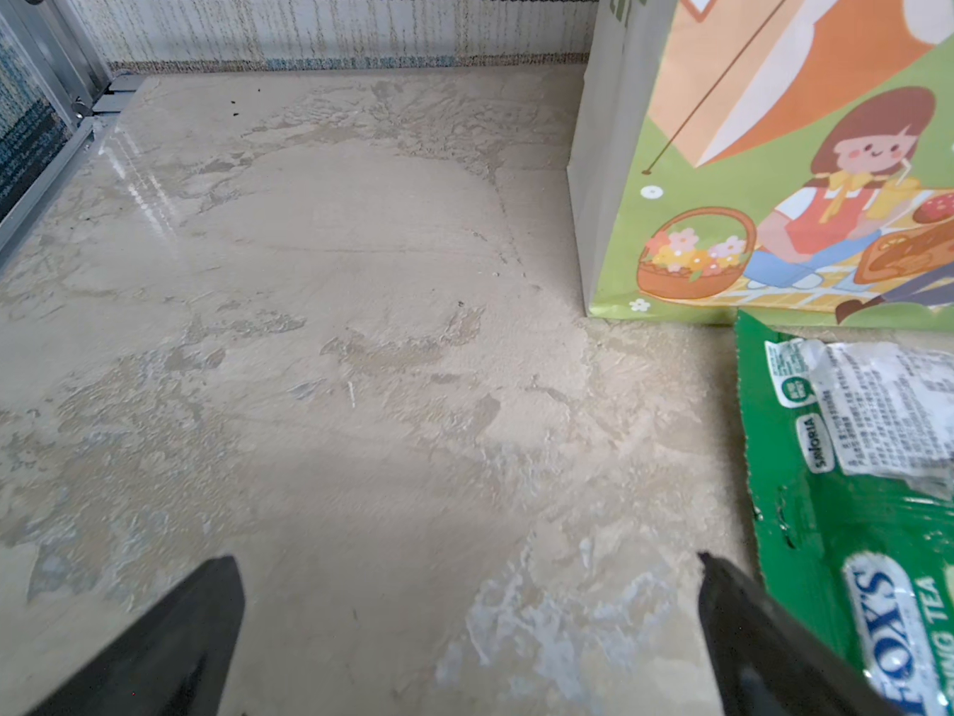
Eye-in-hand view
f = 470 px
[request] Camera view: the green packet @ 952,527 left or right of the gripper?
[reply] Confirmed: right.
[request] How far should the end effector advance along its axis to be level with the green packet @ 952,527? Round it.
[reply] 4 centimetres in the pointing direction.
